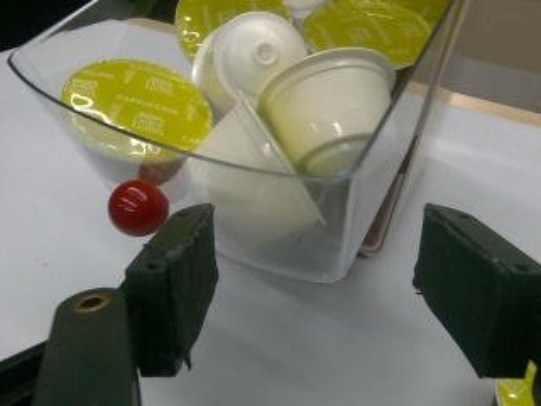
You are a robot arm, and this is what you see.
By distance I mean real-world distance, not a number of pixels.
The point at <296, 357> is how far from the point at <524, 27>? Answer: around 158.8 cm
The point at <156, 66> is how far from the point at <452, 120>? Answer: around 32.4 cm
The point at <2, 356> is how far from the point at <0, 148>? Answer: around 20.9 cm
